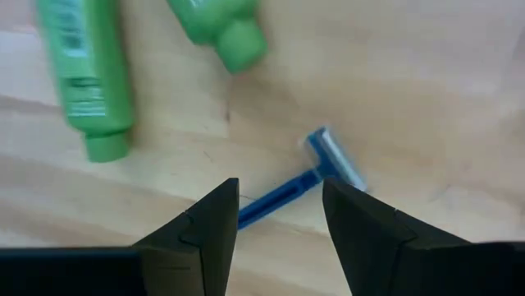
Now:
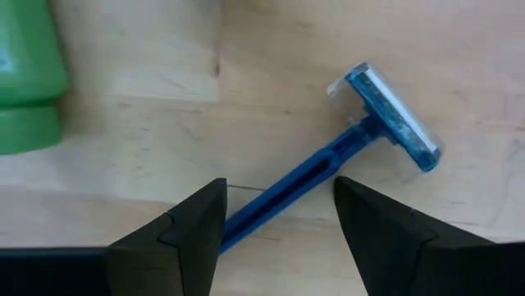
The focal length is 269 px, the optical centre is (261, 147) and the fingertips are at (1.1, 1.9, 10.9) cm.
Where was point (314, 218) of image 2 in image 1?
[292, 223]
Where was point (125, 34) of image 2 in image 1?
[172, 90]
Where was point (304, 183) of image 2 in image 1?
[281, 200]
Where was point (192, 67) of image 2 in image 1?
[211, 114]
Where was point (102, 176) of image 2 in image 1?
[152, 177]
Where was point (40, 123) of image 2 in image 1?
[118, 144]
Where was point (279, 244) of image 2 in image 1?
[267, 240]
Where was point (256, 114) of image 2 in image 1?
[251, 150]
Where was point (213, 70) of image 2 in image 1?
[225, 117]
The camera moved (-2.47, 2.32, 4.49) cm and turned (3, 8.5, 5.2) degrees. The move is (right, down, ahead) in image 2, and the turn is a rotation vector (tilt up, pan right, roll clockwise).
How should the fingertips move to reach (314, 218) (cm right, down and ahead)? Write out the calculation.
Same point in image 1: (292, 223)
Lens distortion: small
Corrected for the turn = (292, 223) rotated by (-3, -8.5, -5.2) degrees = (260, 236)
Shift in x = 260 - 314 = -54 px
Pixels from centre = 260 - 261 = -1 px
Depth = (focal length * move right - pixels from centre * move ahead) / shift = (269 * (-2.47) - (-1) * 4.49) / (-54) = (-664.43 - (-4.49)) / (-54) = -659.94 / (-54) = 12.2 cm
Right of the camera = (x - centre x) * depth / focal length = (314 - 261) * 12.2 / 269 = 2.4 cm
Down from the camera = (y - centre y) * depth / focal length = (218 - 147) * 12.2 / 269 = 3.2 cm
Offset = (right, down, depth) - fingertips = (2.4, 3.2, 12.2) - (1.1, 1.9, 10.9) = (1.3, 1.3, 1.3) cm
Between the fingers? maybe
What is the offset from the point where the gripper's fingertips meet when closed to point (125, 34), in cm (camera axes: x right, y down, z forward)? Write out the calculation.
Same point in image 1: (172, 90)
Lens distortion: small
Corrected for the turn = (172, 90) rotated by (-3, -8.5, -5.2) degrees = (122, 112)
Shift in y = 112 - 34 = 78 px
Pixels from centre = 112 - 147 = -35 px
Depth = (focal length * move down - pixels from centre * move ahead) / shift = (269 * 2.32 - (-35) * 4.49) / 78 = (624.08 - (-157.15)) / 78 = 781.23 / 78 = 10.0 cm
Right of the camera = (x - centre x) * depth / focal length = (125 - 261) * 10.0 / 269 = -5.1 cm
Down from the camera = (y - centre y) * depth / focal length = (34 - 147) * 10.0 / 269 = -4.2 cm
Offset = (right, down, depth) - fingertips = (-5.1, -4.2, 10.0) - (1.1, 1.9, 10.9) = (-6.2, -6.1, -0.9) cm
Between the fingers? no
